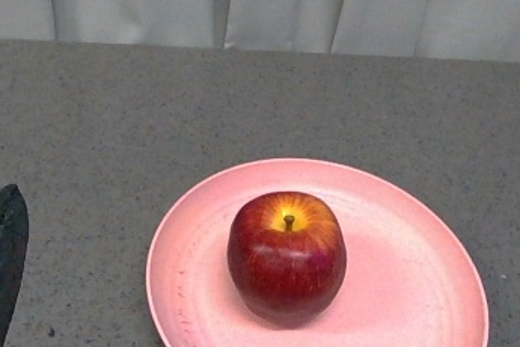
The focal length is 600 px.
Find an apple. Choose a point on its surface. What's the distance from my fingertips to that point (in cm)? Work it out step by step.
Where the fingertips would meet: at (277, 204), depth ≈ 10.2 cm
Apple: at (287, 255), depth ≈ 36.3 cm
Forward = object depth − fingertip depth = 36.3 − 10.2 = 26.1 cm
Right of the fingertips ≈ 3.3 cm
Down from the fingertips ≈ 7.9 cm
Total distance = √(forward² + right² + down²) = √(26.1² + 3.3² + 7.9²) = 27.5 cm
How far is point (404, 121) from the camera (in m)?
0.614
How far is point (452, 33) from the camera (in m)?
0.709
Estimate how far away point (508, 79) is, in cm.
70.2
